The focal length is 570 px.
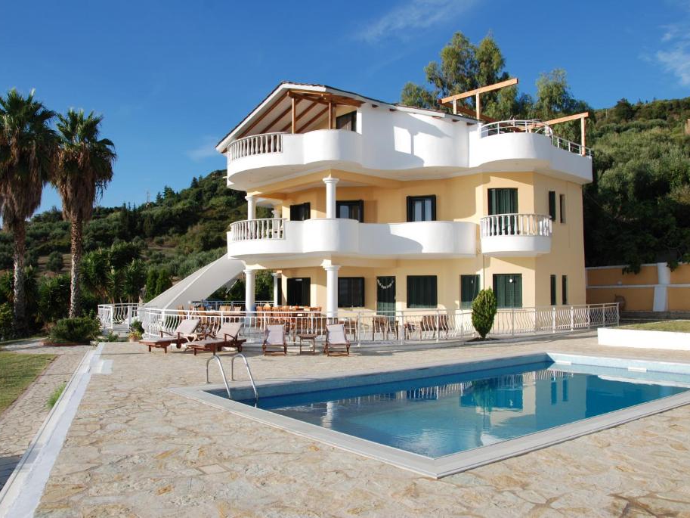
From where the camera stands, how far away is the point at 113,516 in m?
4.53

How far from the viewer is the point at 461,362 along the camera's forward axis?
14016 mm

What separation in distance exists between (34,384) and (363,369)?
7375 mm

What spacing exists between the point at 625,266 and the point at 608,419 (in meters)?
23.0

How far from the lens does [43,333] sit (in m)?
28.0

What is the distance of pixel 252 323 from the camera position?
18341 mm

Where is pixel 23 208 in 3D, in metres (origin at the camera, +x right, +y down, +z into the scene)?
(-14.97, -2.35, 26.08)

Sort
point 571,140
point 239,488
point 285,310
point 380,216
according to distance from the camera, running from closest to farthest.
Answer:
point 239,488 < point 285,310 < point 380,216 < point 571,140

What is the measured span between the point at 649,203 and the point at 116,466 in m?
30.6

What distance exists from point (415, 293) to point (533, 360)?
26.3ft

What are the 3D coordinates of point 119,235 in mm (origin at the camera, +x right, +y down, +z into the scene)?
(-24446, -2542, 61132)

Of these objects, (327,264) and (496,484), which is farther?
(327,264)

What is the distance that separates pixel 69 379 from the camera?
42.7 feet

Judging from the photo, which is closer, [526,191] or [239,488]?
[239,488]

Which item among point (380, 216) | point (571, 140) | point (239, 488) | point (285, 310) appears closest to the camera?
point (239, 488)

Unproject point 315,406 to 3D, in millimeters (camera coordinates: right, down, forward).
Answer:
(-558, 2784, 10724)

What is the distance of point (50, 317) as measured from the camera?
29.9 meters

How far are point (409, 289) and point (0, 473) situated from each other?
18.5 m

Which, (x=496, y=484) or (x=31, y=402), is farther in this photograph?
(x=31, y=402)

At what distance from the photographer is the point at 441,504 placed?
15.6ft

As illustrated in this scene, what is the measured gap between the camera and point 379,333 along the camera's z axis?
63.5 ft

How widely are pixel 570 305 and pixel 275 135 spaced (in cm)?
1400

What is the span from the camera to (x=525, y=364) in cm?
1578
